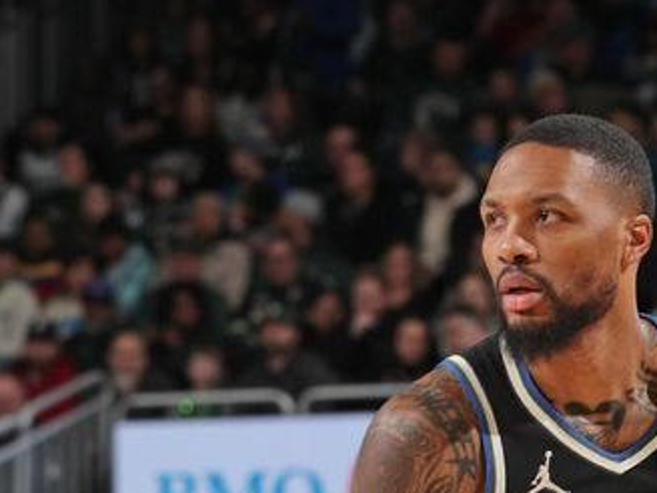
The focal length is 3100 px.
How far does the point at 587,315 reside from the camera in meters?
5.38

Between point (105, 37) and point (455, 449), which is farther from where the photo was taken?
point (105, 37)

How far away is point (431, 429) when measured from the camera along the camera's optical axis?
17.4 feet

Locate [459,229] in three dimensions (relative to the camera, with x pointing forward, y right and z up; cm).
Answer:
(1691, 72, 9)

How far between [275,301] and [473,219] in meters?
1.28

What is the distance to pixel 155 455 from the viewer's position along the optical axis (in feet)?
53.0

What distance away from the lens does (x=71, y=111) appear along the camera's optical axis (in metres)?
21.3

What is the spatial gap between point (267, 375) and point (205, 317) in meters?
1.07

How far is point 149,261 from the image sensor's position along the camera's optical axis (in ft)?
60.6

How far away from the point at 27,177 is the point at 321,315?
3.71m

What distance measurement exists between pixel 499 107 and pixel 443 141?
43 cm

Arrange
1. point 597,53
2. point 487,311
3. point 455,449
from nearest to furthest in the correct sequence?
point 455,449, point 487,311, point 597,53

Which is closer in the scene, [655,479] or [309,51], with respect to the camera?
[655,479]

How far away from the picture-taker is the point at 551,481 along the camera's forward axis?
531 cm

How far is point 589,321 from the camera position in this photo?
5.38 m

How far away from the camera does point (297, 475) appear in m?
15.8

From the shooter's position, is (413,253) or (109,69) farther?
(109,69)

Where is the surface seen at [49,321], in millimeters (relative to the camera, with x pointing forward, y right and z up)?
(17816, -1601, -430)

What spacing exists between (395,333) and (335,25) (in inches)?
194

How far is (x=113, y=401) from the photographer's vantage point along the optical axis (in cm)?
1674

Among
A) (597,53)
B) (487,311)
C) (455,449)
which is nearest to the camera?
(455,449)

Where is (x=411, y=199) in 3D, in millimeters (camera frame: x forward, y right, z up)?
(17806, 478, 270)

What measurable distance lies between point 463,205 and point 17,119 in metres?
5.34
